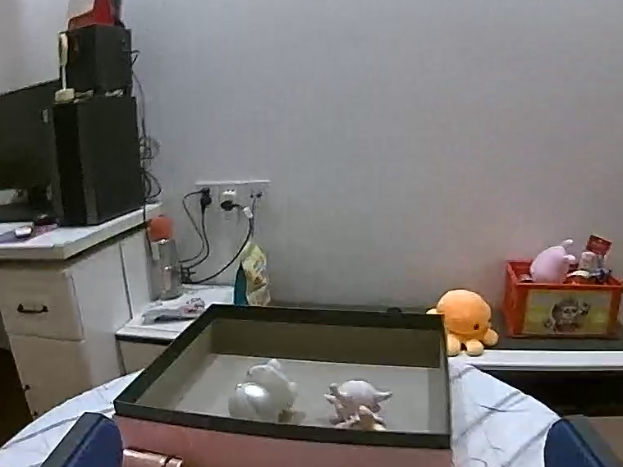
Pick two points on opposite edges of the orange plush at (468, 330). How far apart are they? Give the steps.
Physical size ≈ 18.3 cm
Edge pixels: (450, 289), (480, 355)
Size in pixels = √((480 - 450)² + (355 - 289)²) = 72 px
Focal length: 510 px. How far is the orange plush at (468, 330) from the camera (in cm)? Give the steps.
Depth = focal length × physical size / size in pixels = 510 × 18.3 / 72 = 129.6 cm
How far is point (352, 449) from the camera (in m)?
0.353
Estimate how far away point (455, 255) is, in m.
1.486
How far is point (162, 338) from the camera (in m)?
1.286
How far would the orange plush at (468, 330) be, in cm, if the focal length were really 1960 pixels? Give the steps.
Depth = focal length × physical size / size in pixels = 1960 × 18.3 / 72 = 498.2 cm
